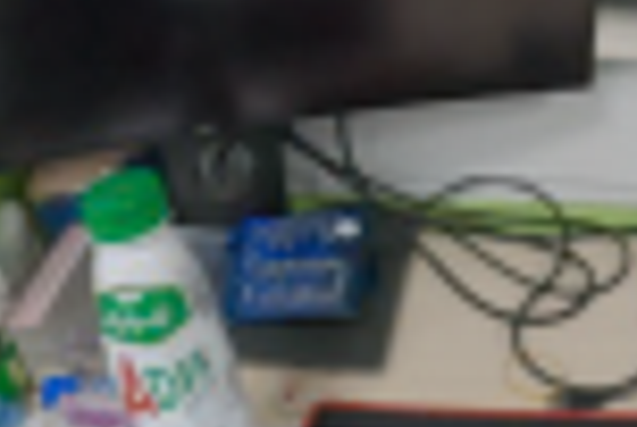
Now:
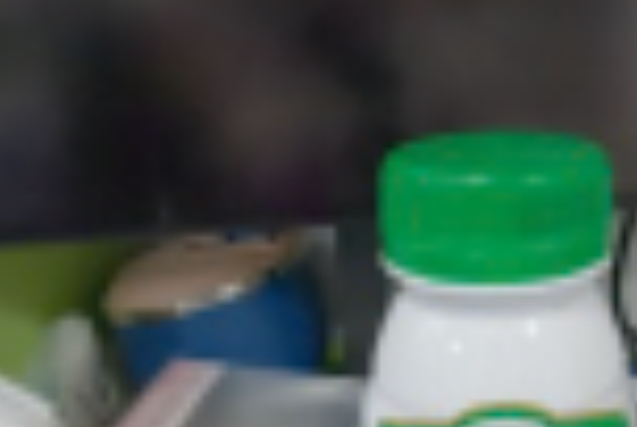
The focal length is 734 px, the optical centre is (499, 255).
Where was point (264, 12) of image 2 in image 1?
[83, 26]
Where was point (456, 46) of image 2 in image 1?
[198, 30]
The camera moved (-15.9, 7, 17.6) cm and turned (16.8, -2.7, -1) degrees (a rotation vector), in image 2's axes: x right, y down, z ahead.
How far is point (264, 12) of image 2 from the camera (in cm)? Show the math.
Match in image 1: (83, 26)
Lens distortion: too large to triangulate
Depth ≈ 27.8 cm
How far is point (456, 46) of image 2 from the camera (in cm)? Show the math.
Match in image 1: (198, 30)
Lens distortion: too large to triangulate
Depth ≈ 29.9 cm
